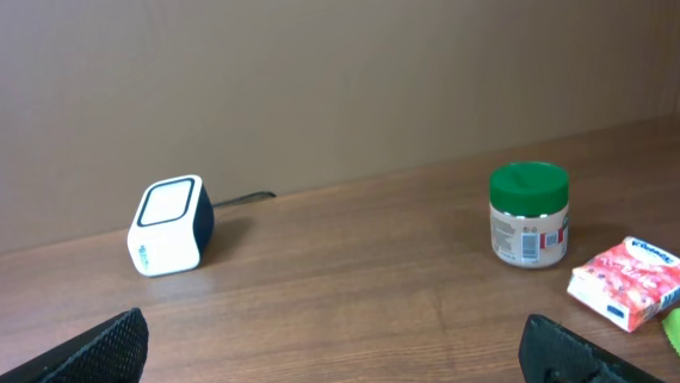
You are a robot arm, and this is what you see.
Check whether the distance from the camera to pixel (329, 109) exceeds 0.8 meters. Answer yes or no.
No.

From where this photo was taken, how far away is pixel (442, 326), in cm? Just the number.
32.5

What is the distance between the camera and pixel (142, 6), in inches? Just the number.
20.2

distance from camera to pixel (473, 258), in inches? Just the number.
15.5

